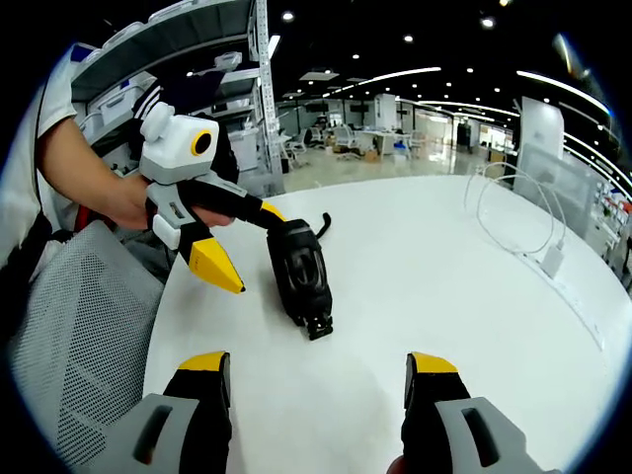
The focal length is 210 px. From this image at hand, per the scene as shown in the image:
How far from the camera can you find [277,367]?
6.35 inches

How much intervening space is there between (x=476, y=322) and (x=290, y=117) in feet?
20.072

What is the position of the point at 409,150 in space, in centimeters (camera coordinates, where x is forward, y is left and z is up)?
(419.7, -211.5, 237.8)

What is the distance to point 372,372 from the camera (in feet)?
0.496

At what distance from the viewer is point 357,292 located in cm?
23.7

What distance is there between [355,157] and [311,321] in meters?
4.806

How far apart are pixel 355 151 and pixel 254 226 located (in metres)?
4.745

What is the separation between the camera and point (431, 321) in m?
0.185

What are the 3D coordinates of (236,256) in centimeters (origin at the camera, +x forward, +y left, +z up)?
(32.4, 13.6, -0.8)

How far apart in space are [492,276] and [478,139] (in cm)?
654.2

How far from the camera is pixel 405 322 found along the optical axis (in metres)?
0.191

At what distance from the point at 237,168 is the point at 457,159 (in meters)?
5.201

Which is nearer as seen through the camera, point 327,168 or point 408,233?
point 408,233

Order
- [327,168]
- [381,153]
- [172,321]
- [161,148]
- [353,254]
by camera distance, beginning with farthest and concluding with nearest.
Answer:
[381,153], [327,168], [353,254], [172,321], [161,148]

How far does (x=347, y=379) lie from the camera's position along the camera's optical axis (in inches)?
5.84

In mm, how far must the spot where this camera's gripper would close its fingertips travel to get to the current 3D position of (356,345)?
65

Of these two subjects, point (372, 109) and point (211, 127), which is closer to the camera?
point (211, 127)

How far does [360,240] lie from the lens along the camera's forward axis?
0.322 metres

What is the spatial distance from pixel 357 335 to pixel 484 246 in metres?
0.275

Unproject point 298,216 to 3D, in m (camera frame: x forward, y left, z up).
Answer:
(0.427, 0.043, 0.072)

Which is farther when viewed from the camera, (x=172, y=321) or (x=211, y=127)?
(x=172, y=321)

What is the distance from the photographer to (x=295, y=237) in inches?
7.53

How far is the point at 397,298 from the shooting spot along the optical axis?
0.219m

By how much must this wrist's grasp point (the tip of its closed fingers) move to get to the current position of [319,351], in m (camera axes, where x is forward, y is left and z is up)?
(0.050, 0.004, -0.029)

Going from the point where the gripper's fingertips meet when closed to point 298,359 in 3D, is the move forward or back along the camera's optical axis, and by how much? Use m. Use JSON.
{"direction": "forward", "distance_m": 0.042}

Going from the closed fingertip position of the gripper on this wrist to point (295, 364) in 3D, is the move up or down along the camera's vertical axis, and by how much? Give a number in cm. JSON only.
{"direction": "down", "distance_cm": 3.8}

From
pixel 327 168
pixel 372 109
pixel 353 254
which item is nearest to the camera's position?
pixel 353 254
